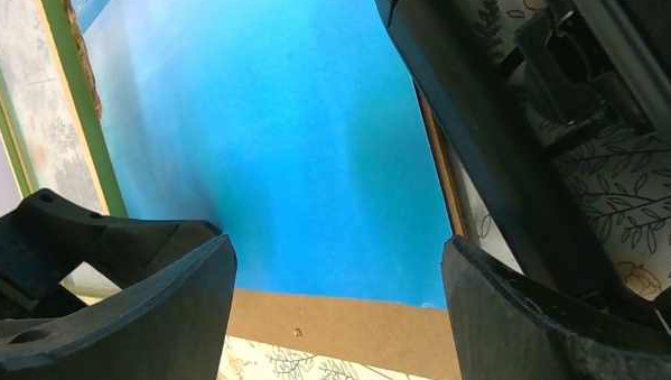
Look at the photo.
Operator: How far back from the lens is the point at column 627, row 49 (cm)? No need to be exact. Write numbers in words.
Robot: seven centimetres
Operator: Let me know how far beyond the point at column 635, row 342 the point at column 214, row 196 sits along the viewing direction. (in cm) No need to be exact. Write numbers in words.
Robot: twenty-two centimetres
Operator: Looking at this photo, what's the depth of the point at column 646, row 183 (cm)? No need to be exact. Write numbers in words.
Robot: twelve centimetres
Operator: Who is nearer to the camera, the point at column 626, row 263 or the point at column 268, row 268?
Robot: the point at column 626, row 263
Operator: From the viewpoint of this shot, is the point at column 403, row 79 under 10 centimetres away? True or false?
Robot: false
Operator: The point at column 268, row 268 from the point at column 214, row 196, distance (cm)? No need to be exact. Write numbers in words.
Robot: six centimetres
